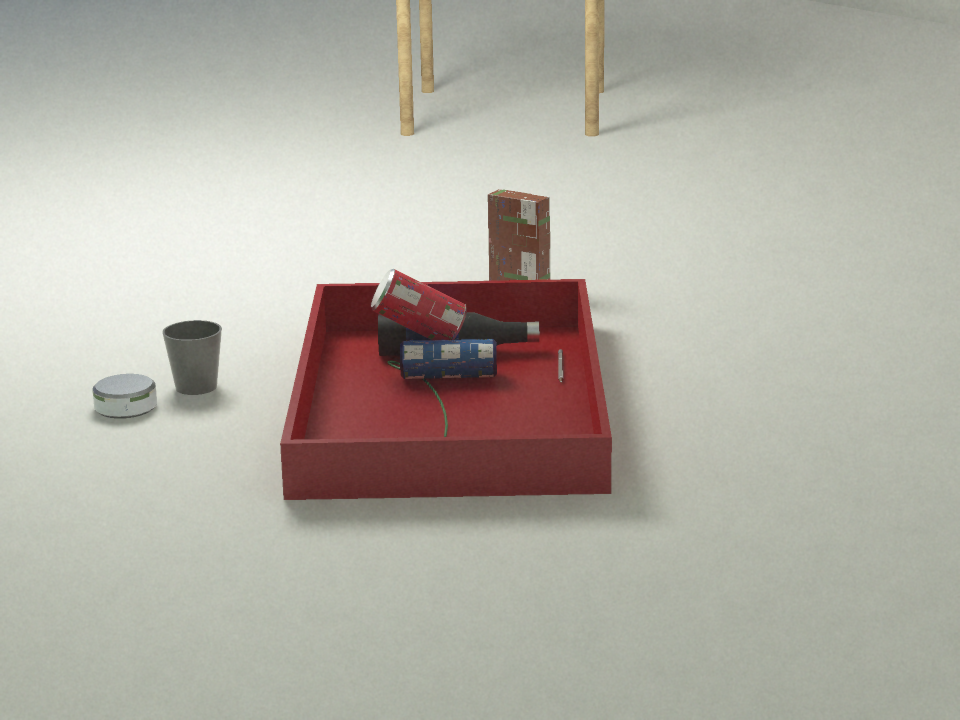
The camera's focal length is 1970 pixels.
> Would you say the point at (x=875, y=272) lies more than 22 ft from where the camera is?
No
> So how far away from us is the can at pixel (x=448, y=359) in this picture?
8.9 ft
> Let me know the depth of the cup at pixel (x=193, y=355).
8.9 ft
> Report the point-to-point distance between the can at pixel (x=448, y=359) and the cup at pixel (x=193, y=355).
1.1 ft
> From this vantage point, how far off is the point at (x=452, y=383)?
9.0 ft
